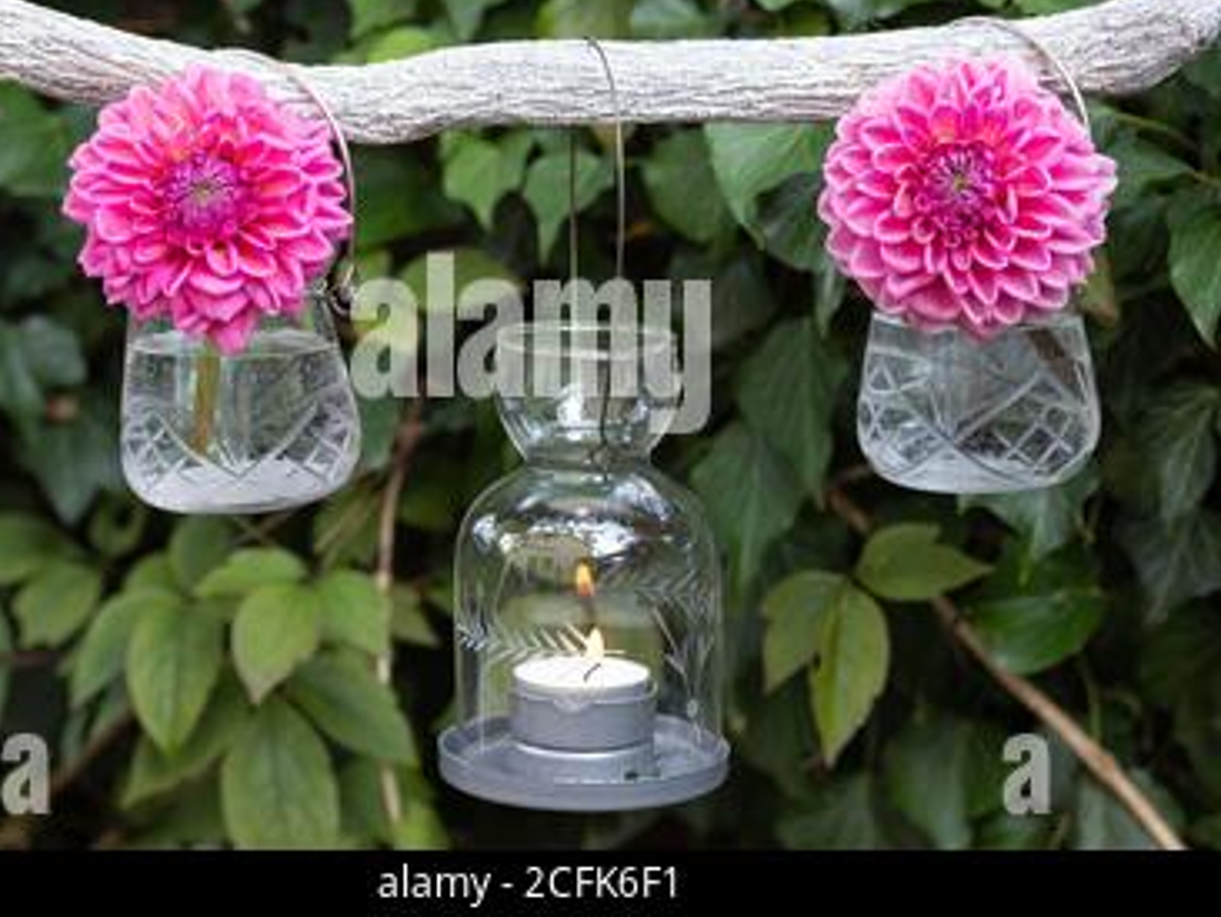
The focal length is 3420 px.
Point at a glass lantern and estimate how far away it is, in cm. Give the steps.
Position in the image: (585, 588)
Edge pixels: (585, 328), (588, 808)
Apparent span = √((588 - 585)² + (808 - 328)²) = 480 px
Physical span ≈ 13.6 cm
Depth = focal length × physical span / apparent span = 3420 × 13.6 / 480 = 96.9 cm
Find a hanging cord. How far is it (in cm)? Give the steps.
Position in the image: (618, 245)
Edge pixels: (602, 45), (605, 465)
Apparent span = √((605 - 602)² + (465 - 45)²) = 420 px
Physical span ≈ 11.9 cm
Depth = focal length × physical span / apparent span = 3420 × 11.9 / 420 = 96.9 cm
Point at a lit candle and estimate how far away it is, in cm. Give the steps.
Position in the image: (582, 701)
Edge pixels: (512, 701), (652, 701)
Apparent span = 652 - 512 = 140 px
Physical span ≈ 3.9 cm
Depth = focal length × physical span / apparent span = 3420 × 3.9 / 140 = 95.3 cm
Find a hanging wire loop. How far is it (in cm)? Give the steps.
Position in the image: (345, 158)
Edge pixels: (285, 61), (351, 315)
Apparent span = √((351 - 285)² + (315 - 61)²) = 262 px
Physical span ≈ 7.3 cm
Depth = focal length × physical span / apparent span = 3420 × 7.3 / 262 = 95.3 cm
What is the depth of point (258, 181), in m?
0.905
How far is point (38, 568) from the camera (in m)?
1.411
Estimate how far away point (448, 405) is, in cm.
135.5
